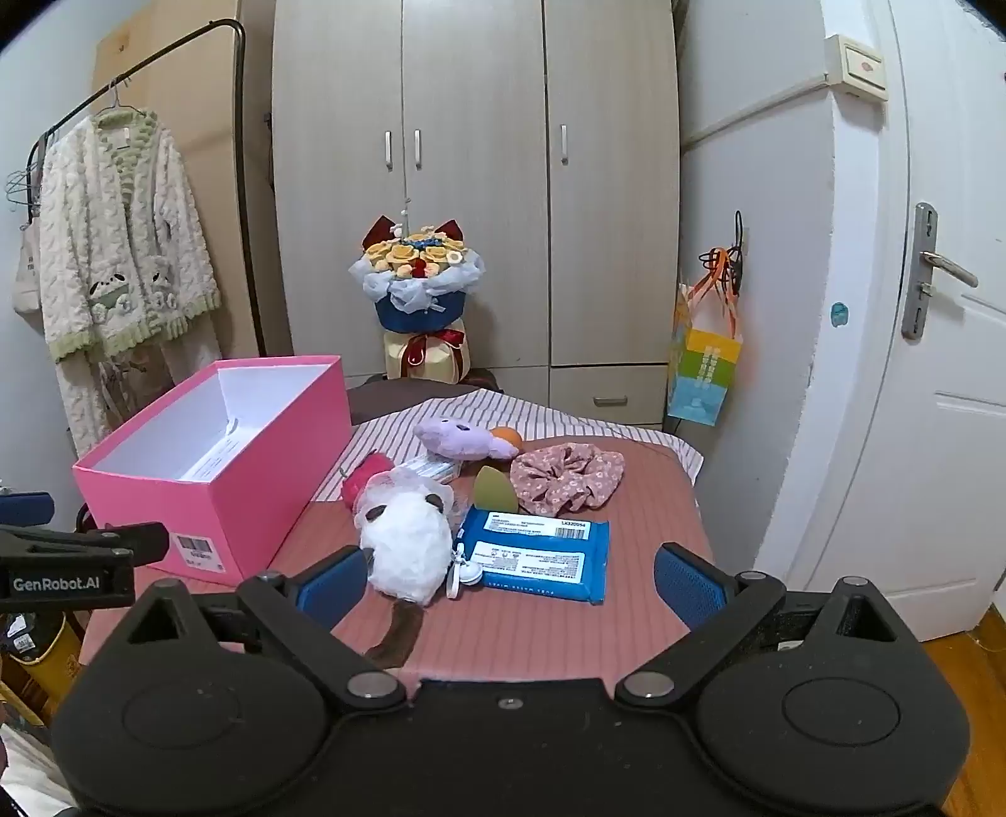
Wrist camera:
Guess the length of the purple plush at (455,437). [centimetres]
11.0cm

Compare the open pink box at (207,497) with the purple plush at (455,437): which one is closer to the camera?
the open pink box

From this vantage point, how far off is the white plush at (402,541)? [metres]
0.329m

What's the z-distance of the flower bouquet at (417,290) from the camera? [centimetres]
88.0cm

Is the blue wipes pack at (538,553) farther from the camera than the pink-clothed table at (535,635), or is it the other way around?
the blue wipes pack

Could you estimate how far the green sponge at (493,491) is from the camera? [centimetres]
43.6cm

